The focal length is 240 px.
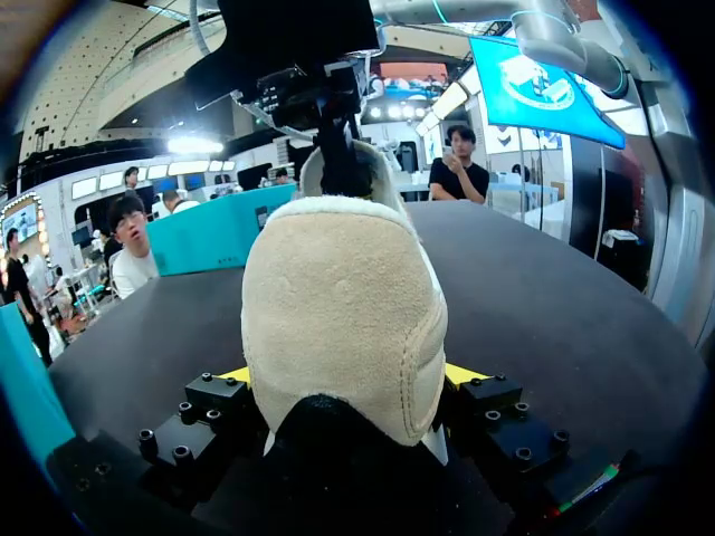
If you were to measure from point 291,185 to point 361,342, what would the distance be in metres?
0.683

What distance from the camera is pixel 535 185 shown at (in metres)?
1.787

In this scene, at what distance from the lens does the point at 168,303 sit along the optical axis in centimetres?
30.2

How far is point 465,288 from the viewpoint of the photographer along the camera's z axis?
247 mm

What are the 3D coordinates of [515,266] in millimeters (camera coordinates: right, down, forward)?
(227, -10, 279)

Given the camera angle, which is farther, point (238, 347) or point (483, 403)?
point (238, 347)

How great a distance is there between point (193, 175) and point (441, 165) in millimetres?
6024

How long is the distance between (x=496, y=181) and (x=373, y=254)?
7.973 ft

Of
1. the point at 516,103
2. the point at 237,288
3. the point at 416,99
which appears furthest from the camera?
the point at 416,99

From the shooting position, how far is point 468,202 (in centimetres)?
84.9

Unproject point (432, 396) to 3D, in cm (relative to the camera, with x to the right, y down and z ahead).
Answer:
(2.6, 4.1, 6.8)

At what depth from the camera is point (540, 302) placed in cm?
19.4

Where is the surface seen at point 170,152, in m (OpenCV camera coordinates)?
(-4.575, -3.005, 3.918)

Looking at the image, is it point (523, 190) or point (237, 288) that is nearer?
point (237, 288)

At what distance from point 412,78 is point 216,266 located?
6.470m

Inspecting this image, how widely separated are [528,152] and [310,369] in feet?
13.934

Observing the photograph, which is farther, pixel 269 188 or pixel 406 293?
pixel 269 188

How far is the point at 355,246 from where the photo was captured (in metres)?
0.067

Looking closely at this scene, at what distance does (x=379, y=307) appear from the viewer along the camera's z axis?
6.5 cm

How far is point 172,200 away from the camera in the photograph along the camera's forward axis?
1.511 metres

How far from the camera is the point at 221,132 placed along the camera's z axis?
15.728 feet

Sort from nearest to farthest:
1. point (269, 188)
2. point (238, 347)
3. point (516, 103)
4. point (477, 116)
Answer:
point (238, 347) → point (269, 188) → point (516, 103) → point (477, 116)

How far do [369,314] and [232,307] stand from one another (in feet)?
0.863
